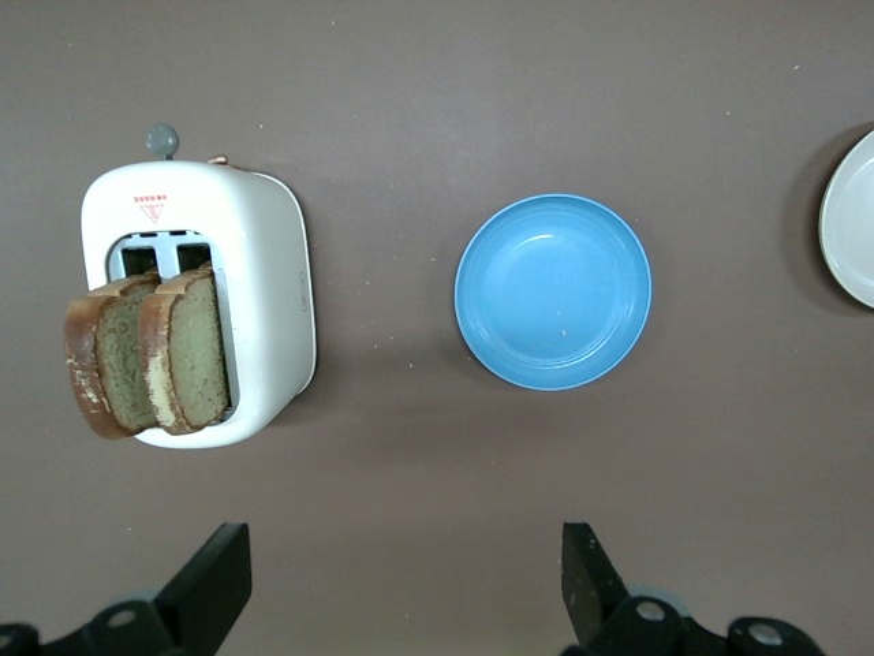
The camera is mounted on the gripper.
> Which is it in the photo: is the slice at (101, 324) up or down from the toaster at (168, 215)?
down
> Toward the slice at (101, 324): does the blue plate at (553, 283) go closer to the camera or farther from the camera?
closer
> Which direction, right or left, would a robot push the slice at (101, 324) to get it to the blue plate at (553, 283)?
right
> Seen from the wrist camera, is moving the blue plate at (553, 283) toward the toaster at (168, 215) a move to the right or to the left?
left
